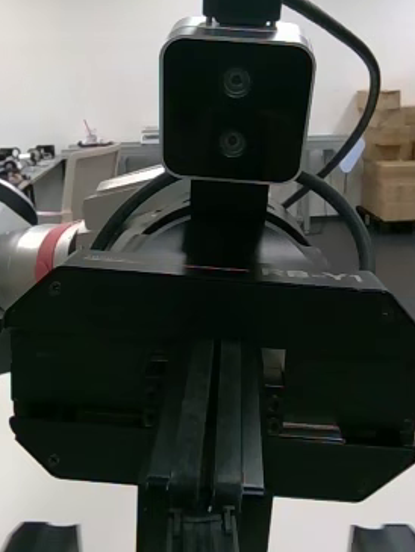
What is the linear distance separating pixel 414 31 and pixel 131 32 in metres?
2.342

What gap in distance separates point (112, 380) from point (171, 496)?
0.064 meters

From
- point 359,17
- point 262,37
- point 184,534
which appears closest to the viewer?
point 184,534

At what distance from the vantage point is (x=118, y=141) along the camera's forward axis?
4888 mm

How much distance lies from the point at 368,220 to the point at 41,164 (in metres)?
2.705

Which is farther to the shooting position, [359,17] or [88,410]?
[359,17]

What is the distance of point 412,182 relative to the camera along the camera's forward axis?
4.653 meters

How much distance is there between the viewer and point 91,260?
0.547 feet

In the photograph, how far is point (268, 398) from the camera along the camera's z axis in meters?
0.168

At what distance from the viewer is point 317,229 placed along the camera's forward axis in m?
5.079

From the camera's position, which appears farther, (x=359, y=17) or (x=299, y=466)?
(x=359, y=17)

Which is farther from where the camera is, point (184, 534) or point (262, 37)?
point (262, 37)

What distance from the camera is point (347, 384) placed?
16.6cm

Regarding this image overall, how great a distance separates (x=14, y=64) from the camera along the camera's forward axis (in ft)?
15.606

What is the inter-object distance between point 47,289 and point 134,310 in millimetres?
24

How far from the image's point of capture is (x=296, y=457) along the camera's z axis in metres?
0.169

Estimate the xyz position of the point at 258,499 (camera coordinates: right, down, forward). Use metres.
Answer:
(0.009, 0.041, 0.111)

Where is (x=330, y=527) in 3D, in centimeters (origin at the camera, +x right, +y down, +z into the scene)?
(14.5, 29.5, 70.2)

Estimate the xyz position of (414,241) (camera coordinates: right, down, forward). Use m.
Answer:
(1.634, -0.276, 4.657)

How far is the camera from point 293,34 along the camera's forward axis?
15.8cm

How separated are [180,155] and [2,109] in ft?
16.813

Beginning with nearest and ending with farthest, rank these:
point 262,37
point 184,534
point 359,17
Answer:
point 184,534, point 262,37, point 359,17

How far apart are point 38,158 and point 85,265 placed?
15.214ft
